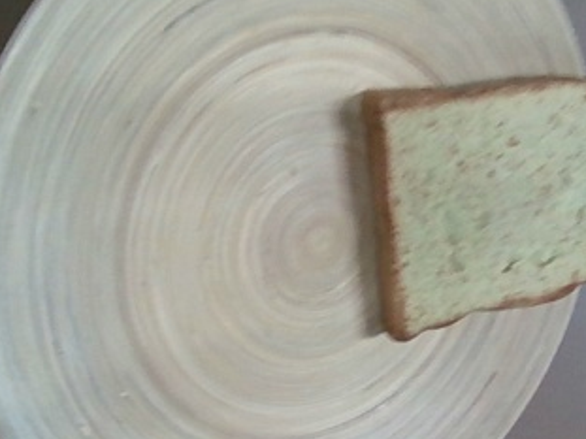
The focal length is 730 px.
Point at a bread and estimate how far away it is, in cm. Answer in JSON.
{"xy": [505, 206], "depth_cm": 34.4}
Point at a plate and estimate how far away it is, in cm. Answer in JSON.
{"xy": [187, 277], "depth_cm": 29.7}
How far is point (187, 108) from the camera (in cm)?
27.0
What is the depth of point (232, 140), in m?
0.289
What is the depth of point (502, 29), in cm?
32.9
